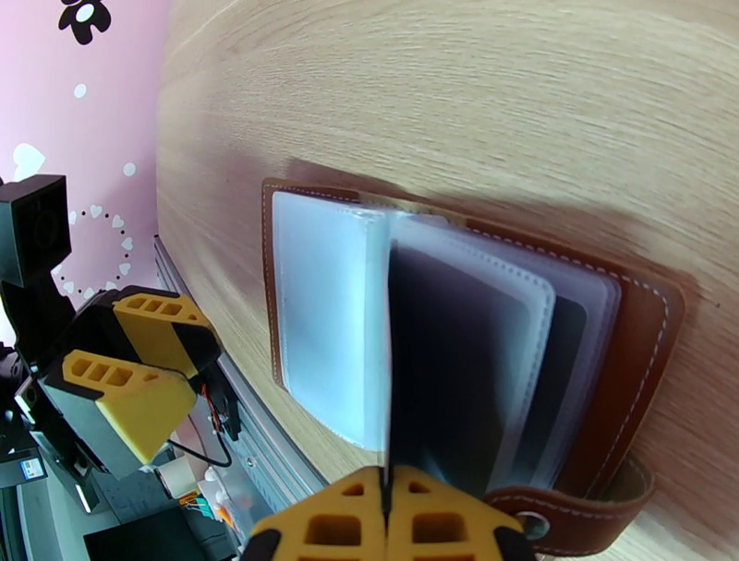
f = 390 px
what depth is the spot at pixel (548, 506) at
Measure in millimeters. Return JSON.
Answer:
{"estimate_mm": 64}
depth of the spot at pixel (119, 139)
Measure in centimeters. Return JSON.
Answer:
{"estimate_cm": 47.1}
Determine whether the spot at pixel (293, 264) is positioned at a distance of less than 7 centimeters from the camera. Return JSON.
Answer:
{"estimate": false}
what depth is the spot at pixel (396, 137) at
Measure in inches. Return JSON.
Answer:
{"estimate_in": 4.4}
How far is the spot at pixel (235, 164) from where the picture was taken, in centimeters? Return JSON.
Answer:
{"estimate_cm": 21.7}
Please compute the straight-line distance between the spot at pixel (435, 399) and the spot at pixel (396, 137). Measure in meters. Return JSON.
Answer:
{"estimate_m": 0.077}
